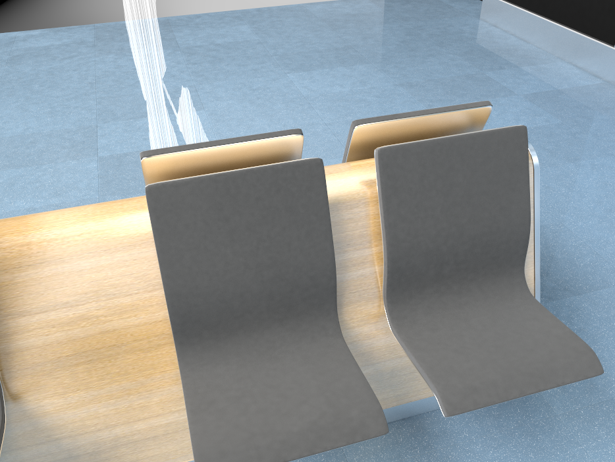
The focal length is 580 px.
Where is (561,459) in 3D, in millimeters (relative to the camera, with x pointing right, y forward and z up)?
(803, 1852, -721)

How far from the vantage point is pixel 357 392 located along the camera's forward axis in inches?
61.8

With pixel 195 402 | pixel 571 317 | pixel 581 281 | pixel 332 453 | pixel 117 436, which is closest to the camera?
pixel 195 402

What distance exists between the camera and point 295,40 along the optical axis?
540cm

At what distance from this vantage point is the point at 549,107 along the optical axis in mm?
4077

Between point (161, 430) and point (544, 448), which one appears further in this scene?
point (544, 448)

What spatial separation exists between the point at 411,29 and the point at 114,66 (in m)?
2.78

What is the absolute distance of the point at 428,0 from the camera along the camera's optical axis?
6.50m

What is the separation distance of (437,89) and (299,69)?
1.14m

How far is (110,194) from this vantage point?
10.5 ft

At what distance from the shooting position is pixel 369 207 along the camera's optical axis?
5.80 ft

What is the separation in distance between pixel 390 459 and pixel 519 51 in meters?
4.20

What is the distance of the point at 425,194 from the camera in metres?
1.73

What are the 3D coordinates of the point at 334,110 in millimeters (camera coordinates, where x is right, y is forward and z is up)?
(191, 4090, 843)

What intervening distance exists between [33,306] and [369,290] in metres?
0.97

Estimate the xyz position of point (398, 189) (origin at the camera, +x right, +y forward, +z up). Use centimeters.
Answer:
(27, 171, 12)

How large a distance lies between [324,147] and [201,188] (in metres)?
2.14

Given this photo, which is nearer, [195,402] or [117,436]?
[195,402]

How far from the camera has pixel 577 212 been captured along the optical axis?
3.00 meters

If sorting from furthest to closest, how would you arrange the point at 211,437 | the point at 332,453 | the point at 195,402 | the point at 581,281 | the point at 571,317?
the point at 581,281
the point at 571,317
the point at 332,453
the point at 195,402
the point at 211,437

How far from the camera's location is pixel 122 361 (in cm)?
167

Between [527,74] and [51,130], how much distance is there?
3562 millimetres
